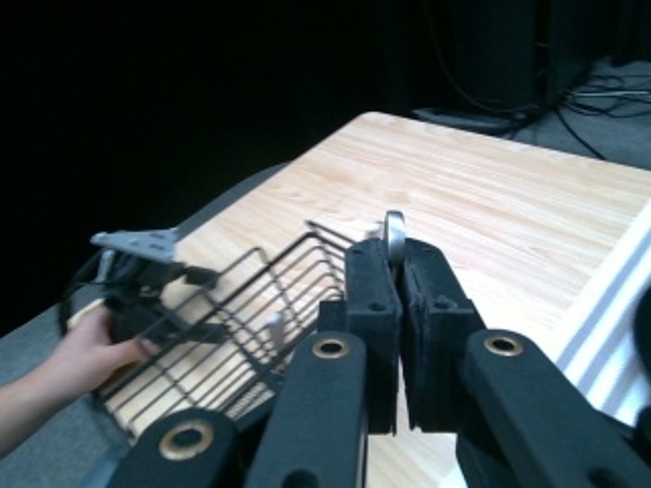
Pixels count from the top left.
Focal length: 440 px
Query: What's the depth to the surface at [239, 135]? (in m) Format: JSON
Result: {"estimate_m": 1.587}
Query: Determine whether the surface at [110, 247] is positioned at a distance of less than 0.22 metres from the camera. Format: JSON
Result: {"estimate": false}
